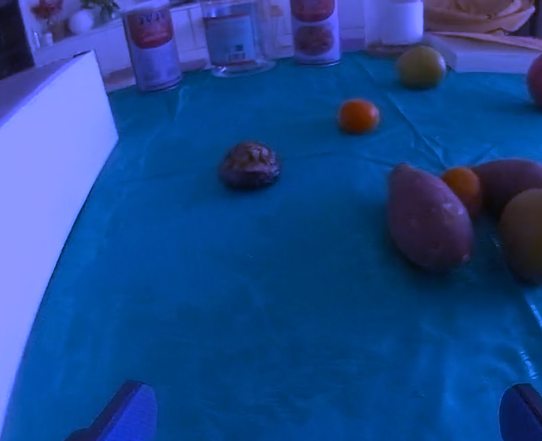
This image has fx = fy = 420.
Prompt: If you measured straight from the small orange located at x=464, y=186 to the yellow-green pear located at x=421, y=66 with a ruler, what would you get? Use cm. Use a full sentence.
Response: Between the small orange located at x=464, y=186 and the yellow-green pear located at x=421, y=66, the distance is 24.1 centimetres.

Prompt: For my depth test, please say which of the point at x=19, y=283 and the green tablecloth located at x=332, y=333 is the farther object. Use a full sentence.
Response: In terms of distance to the camera, between the point at x=19, y=283 and the green tablecloth located at x=332, y=333 the larger belongs to the point at x=19, y=283.

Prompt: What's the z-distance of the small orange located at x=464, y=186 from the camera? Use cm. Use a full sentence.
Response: The camera sees the small orange located at x=464, y=186 at a depth of 22.0 centimetres.

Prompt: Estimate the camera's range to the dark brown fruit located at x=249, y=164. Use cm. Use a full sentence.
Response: The distance between the camera and the dark brown fruit located at x=249, y=164 comes out to 28.3 centimetres.

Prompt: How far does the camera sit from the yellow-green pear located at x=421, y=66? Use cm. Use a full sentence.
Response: The yellow-green pear located at x=421, y=66 is at a depth of 40.7 centimetres.

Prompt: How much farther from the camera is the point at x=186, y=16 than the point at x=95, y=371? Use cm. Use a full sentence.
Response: Measured from the camera, the point at x=186, y=16 sits behind the point at x=95, y=371 by 233.5 centimetres.

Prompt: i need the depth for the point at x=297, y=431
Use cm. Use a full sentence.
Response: From the viewpoint of this photo, the point at x=297, y=431 is 15.0 centimetres away.

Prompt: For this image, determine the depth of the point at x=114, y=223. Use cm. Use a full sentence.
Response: Seen from the camera, the point at x=114, y=223 lies at a depth of 29.0 centimetres.

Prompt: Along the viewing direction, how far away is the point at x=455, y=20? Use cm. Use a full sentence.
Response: In camera coordinates, the point at x=455, y=20 has a depth of 165.0 centimetres.

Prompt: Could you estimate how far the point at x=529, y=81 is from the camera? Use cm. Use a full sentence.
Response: The point at x=529, y=81 is at a depth of 35.8 centimetres.

